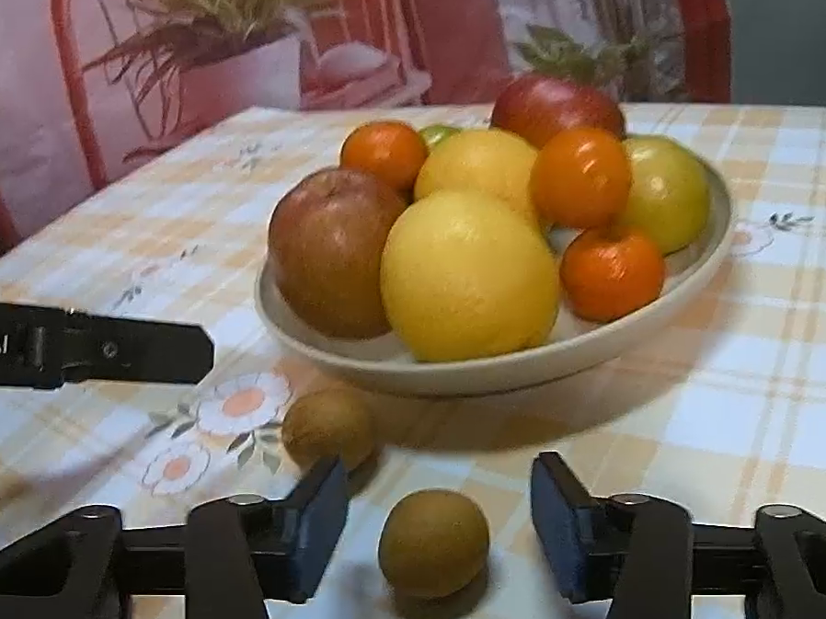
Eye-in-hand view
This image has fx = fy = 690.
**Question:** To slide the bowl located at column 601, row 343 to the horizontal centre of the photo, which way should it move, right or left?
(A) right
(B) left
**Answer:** B

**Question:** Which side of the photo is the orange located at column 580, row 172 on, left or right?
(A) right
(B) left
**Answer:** A

